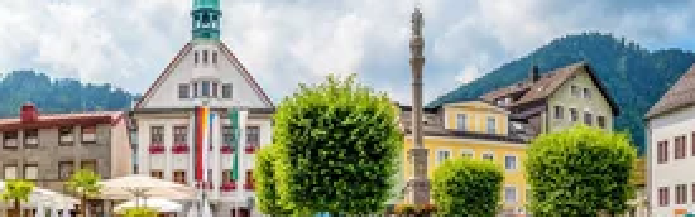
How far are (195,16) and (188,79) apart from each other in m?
4.11

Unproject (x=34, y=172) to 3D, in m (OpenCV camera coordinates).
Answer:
(-20.08, 4.18, 73.04)

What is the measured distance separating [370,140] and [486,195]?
2614 centimetres

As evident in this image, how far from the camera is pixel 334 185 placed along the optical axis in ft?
85.6

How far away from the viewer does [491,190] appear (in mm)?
51626

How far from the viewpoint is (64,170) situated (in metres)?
72.3

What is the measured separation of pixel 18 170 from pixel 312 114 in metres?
51.6

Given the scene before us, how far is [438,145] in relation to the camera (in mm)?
73336

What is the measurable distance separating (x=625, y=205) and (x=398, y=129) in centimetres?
1061

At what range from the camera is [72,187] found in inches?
1627

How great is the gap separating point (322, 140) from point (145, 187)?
12.2m

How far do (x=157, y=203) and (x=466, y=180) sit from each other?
54.3 ft

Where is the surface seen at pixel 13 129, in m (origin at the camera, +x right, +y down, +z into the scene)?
(-21.61, 1.41, 73.99)

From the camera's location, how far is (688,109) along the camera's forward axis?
56.4m

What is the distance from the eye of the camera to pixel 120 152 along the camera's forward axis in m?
71.3

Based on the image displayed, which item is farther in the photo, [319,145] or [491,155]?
[491,155]

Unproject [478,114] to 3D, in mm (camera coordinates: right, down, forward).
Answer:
(9331, 450, 76495)

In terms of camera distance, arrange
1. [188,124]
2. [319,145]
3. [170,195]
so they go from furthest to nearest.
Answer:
1. [188,124]
2. [170,195]
3. [319,145]

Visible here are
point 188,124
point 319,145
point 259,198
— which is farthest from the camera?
point 188,124

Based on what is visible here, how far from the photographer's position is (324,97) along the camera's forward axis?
26.3 m

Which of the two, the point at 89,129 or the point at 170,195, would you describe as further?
the point at 89,129

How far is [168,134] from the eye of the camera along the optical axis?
69.5 m

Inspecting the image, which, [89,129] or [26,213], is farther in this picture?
[89,129]
